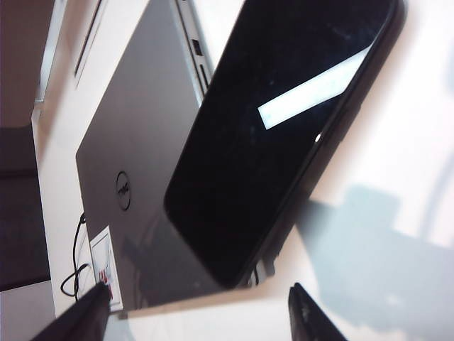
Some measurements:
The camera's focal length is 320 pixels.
gripper lateral delta to the white rectangular sticker at (104, 268) (inches; positive means right): -5.8
gripper lateral delta to the phone at (301, 62) (inches; count right as positive): 1.6
Hand cam up/down from the gripper's centerline for the phone at (301, 62): up
forward gap from the jaw tips along the approach axis to the phone at (301, 62) (inches): 3.7
